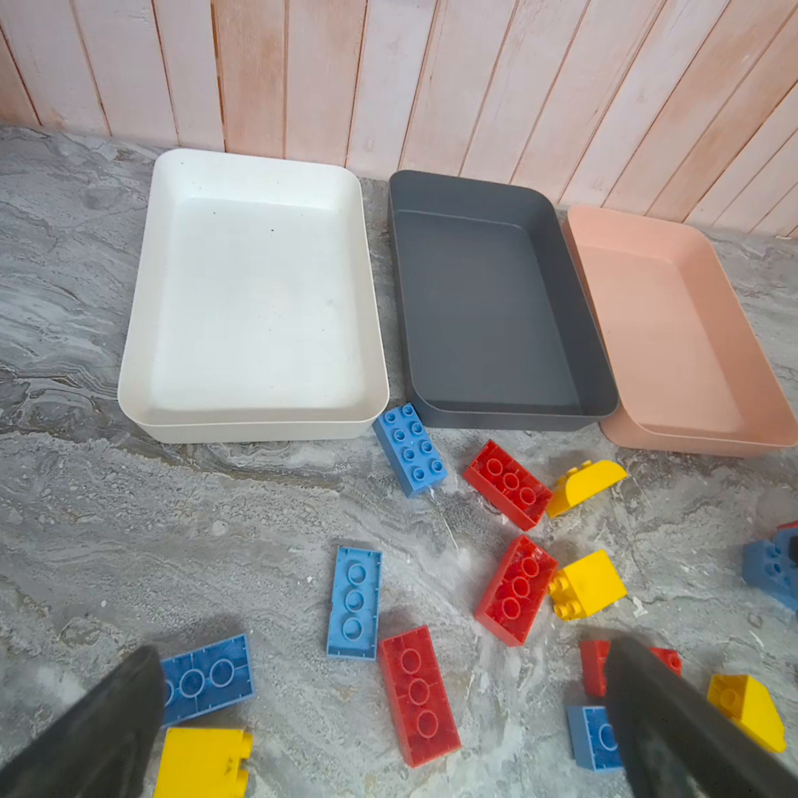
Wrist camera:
(1) Should the white tray at (253, 353) go down or up in the frame in order to reach the blue brick at (355, 591)? Format: JSON
Solution: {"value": "down"}
(2) Seen from the camera, does the dark grey tray at (501, 336) appear farther or closer than the blue brick at (355, 591)? Format: JSON
Solution: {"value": "farther"}
(3) Would a person carrying the dark grey tray at (501, 336) over to the blue brick at (355, 591) have to move it toward the right or the left side of the photo? Format: JSON
Solution: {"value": "left"}
(4) For a robot that picked up the dark grey tray at (501, 336), which way would it carry it to reach the white tray at (253, 353), left or right in the frame? Format: JSON
Solution: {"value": "left"}
(5) In the image, should the dark grey tray at (501, 336) move up or down to reach the blue brick at (355, 591)? Format: JSON
Solution: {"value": "down"}
